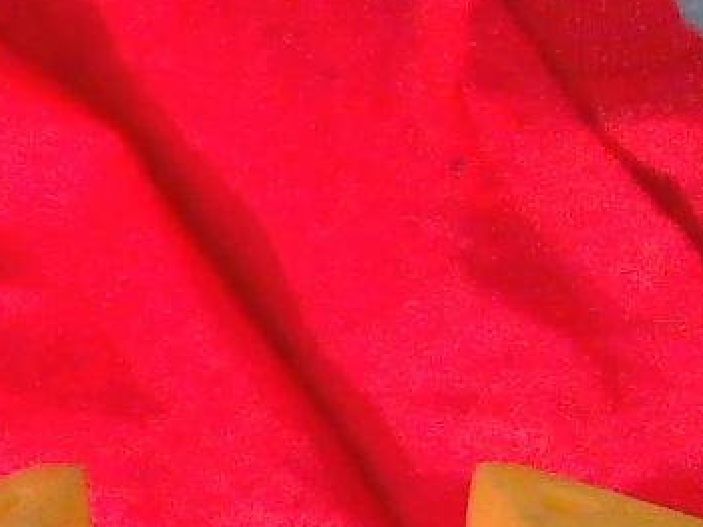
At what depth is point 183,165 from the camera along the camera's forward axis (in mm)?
124

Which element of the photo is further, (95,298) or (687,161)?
(95,298)

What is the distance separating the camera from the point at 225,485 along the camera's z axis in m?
0.15

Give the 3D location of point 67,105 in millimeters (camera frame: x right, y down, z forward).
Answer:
(-44, -24, 116)

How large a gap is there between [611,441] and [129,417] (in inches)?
3.26

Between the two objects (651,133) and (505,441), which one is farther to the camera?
(505,441)

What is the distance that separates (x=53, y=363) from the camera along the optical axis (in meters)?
0.14

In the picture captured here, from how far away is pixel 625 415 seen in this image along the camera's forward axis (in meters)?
0.13

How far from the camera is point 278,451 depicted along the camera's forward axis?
144 millimetres

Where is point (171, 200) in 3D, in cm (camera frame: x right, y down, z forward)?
(-3.0, -1.1, 12.8)

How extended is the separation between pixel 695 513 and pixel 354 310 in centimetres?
6.6

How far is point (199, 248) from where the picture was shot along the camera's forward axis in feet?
0.43

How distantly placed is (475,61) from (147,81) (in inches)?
1.96

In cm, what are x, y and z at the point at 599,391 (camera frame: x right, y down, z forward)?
(3.9, 2.0, 13.1)

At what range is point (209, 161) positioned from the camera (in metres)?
0.12

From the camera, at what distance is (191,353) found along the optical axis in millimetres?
136

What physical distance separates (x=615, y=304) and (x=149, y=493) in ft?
0.29

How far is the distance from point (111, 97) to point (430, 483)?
87 mm

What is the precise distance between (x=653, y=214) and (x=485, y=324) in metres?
0.03

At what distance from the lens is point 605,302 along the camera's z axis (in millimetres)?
125
